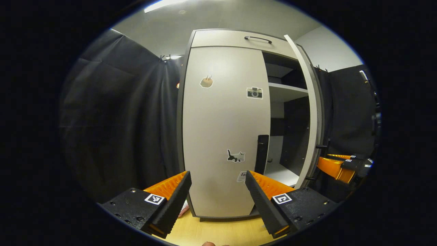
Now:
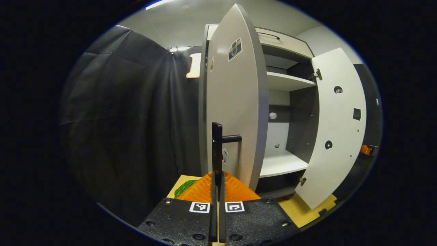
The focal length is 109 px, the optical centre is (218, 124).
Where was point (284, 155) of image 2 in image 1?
[277, 171]
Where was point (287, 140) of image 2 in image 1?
[282, 154]
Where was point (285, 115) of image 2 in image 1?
[280, 129]
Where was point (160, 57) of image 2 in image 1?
[152, 66]
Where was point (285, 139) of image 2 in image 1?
[279, 153]
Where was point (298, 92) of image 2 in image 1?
[293, 102]
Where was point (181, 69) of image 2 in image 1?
[173, 78]
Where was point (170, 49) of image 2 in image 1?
[163, 57]
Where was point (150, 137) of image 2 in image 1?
[138, 148]
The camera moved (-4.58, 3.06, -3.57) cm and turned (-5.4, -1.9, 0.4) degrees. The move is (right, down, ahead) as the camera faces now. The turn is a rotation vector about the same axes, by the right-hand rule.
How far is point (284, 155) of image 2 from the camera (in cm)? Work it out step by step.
Match in image 1: (277, 171)
Lens distortion: too large to triangulate
Estimated depth ≈ 52.7 cm
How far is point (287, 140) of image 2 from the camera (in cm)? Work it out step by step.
Match in image 1: (282, 154)
Lens distortion: too large to triangulate
Estimated depth ≈ 59.2 cm
